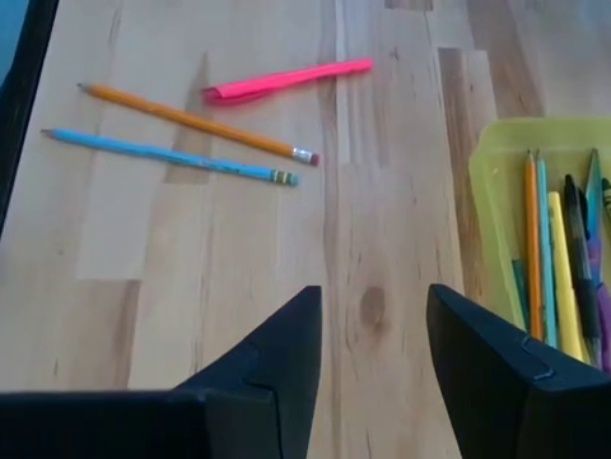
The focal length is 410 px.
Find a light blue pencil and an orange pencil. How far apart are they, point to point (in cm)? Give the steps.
Light blue pencil: at (152, 152), depth ≈ 29.7 cm
Orange pencil: at (101, 91), depth ≈ 30.8 cm
Gap across the image ≈ 6.5 cm
Depth gap = 30.8 - 29.7 = 1.1 cm
Straight-line distance = sqrt(gap across the image^2 + depth gap^2) = sqrt(6.5^2 + 1.1^2) = 6.6 cm
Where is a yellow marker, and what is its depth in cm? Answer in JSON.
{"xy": [564, 311], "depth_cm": 27.1}
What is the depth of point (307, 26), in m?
0.346
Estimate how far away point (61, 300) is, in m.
0.264
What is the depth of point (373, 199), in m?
0.304
